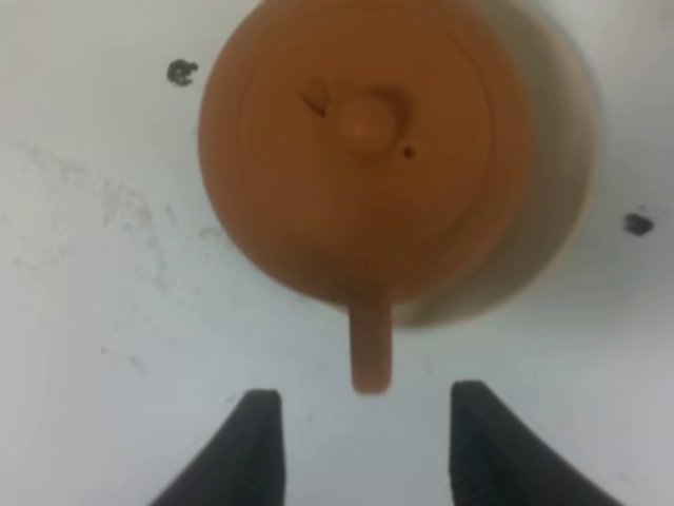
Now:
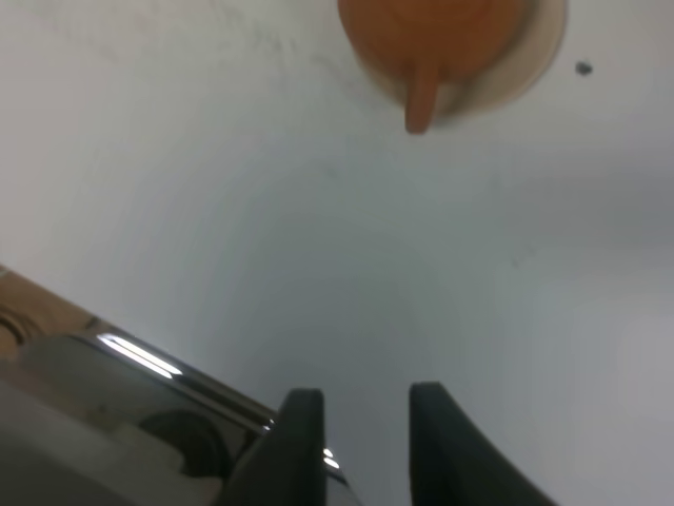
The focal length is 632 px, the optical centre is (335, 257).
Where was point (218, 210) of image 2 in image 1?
[85, 480]
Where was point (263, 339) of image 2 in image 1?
out of view
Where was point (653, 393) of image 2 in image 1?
out of view
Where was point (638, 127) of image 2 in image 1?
out of view
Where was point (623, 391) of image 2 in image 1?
out of view
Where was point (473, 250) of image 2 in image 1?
out of view
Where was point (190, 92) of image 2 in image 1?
[18, 297]
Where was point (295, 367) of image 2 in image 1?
out of view
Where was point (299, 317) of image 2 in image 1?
out of view
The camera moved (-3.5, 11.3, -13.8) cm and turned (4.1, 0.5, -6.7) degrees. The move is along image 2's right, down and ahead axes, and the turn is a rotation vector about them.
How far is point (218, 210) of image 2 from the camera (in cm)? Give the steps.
In image 1: (85, 480)
Lens distortion: small
Corrected for the turn = (85, 480) rotated by (-4.1, -0.5, 6.7) degrees = (44, 501)
Parallax in y = 501 - 210 = 291 px
Pixels from centre = 501 - 257 = 244 px
Depth = (focal length · move down - pixels from centre · move ahead) / parallax = (632 · 11.3 - 244 · (-13.8)) / 291 = (7141.6 - (-3367.2)) / 291 = 10508.8 / 291 = 36.1 cm
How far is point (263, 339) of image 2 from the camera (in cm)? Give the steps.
In image 1: out of view, so can't triangulate
Depth by eye ≈ 35.5 cm
